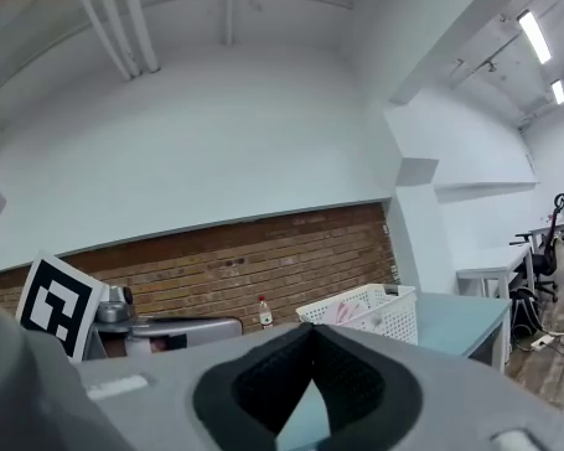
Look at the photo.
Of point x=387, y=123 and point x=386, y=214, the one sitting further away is point x=386, y=214.
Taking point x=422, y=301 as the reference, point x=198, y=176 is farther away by twenty-five centimetres.
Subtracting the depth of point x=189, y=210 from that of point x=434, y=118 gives fifty-seven centimetres.
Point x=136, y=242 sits one hundred five centimetres from the camera.
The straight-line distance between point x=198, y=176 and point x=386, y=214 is one hundred thirty-one centimetres.
